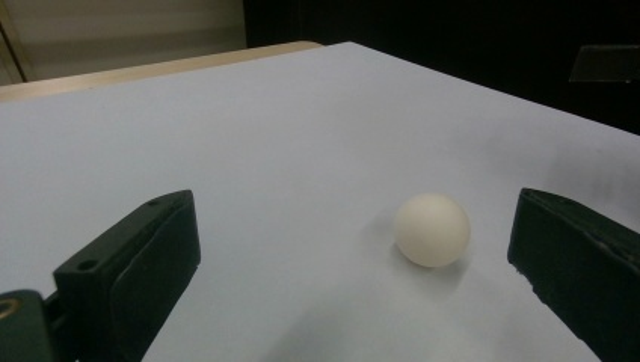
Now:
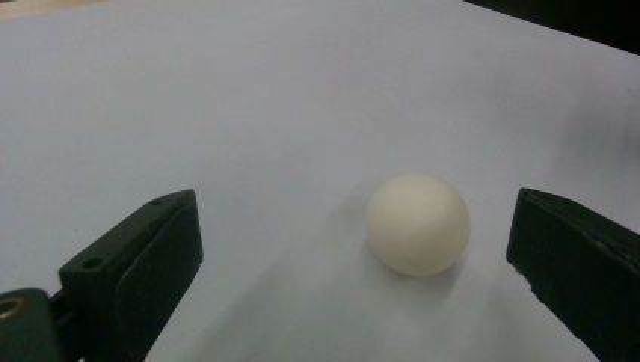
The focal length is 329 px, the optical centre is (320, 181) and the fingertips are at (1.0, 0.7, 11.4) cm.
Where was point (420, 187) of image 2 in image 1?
[434, 201]
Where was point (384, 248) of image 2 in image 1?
[408, 243]
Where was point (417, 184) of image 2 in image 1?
[432, 199]
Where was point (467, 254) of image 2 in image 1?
[470, 261]
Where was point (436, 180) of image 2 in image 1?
[446, 198]
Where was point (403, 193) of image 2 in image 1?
[422, 204]
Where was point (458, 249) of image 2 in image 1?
[461, 247]
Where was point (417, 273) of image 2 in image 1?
[433, 265]
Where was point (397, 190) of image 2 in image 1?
[417, 202]
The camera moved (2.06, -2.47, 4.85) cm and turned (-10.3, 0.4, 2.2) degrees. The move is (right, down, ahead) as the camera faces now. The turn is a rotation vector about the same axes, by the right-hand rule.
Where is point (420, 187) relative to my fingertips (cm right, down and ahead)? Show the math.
In image 1: (434, 201)
Lens distortion: small
With the camera's turn undone = (434, 201) rotated by (10.3, -0.4, -2.2) degrees = (432, 137)
Disparity in y = 137 - 187 = -50 px
Pixels from centre = 137 - 181 = -44 px
Depth = (focal length * move down - pixels from centre * move ahead) / disparity = (329 * (-2.47) - (-44) * 4.85) / (-50) = (-812.63 - (-213.4)) / (-50) = -599.23 / (-50) = 12.0 cm
Right of the camera = (x - centre x) * depth / focal length = (420 - 320) * 12.0 / 329 = 3.6 cm
Down from the camera = (y - centre y) * depth / focal length = (187 - 181) * 12.0 / 329 = 0.2 cm
Offset = (right, down, depth) - fingertips = (3.6, 0.2, 12.0) - (1.0, 0.7, 11.4) = (2.6, -0.5, 0.6) cm
Between the fingers? maybe
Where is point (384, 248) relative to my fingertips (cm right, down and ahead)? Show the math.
In image 1: (408, 243)
Lens distortion: small
With the camera's turn undone = (408, 243) rotated by (10.3, -0.4, -2.2) degrees = (405, 180)
Disparity in y = 180 - 248 = -68 px
Pixels from centre = 180 - 181 = -1 px
Depth = (focal length * move down - pixels from centre * move ahead) / disparity = (329 * (-2.47) - (-1) * 4.85) / (-68) = (-812.63 - (-4.85)) / (-68) = -807.78 / (-68) = 11.9 cm
Right of the camera = (x - centre x) * depth / focal length = (384 - 320) * 11.9 / 329 = 2.3 cm
Down from the camera = (y - centre y) * depth / focal length = (248 - 181) * 11.9 / 329 = 2.4 cm
Offset = (right, down, depth) - fingertips = (2.3, 2.4, 11.9) - (1.0, 0.7, 11.4) = (1.3, 1.7, 0.5) cm
Between the fingers? maybe
